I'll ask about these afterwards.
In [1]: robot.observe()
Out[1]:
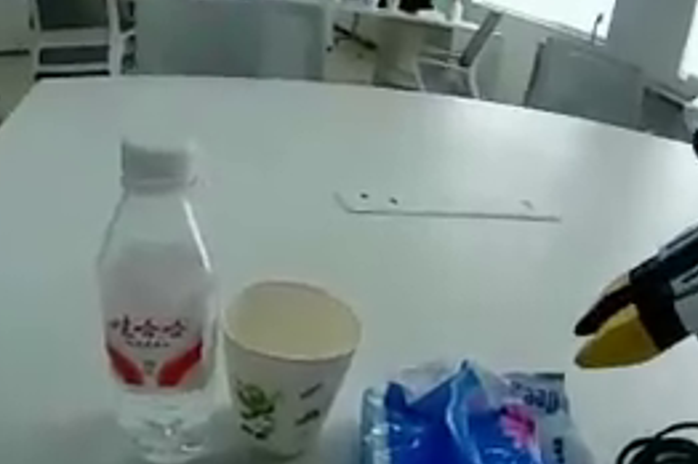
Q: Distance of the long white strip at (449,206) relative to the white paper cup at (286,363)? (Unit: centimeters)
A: Somewhere around 44cm.
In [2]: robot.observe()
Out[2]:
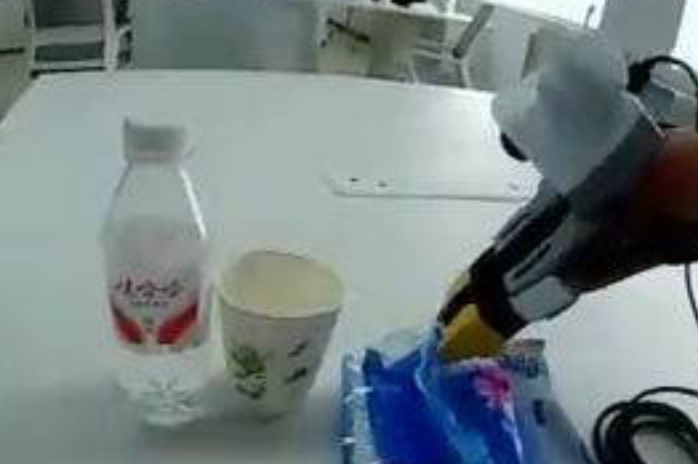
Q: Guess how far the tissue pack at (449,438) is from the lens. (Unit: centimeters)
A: It's 29cm away.
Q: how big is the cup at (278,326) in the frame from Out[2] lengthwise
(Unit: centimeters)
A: I'd say 10cm.
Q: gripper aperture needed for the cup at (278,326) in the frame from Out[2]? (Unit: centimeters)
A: The cup at (278,326) in the frame from Out[2]: about 6cm.
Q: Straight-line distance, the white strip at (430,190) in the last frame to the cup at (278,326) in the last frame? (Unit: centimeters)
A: About 43cm, straight-line.
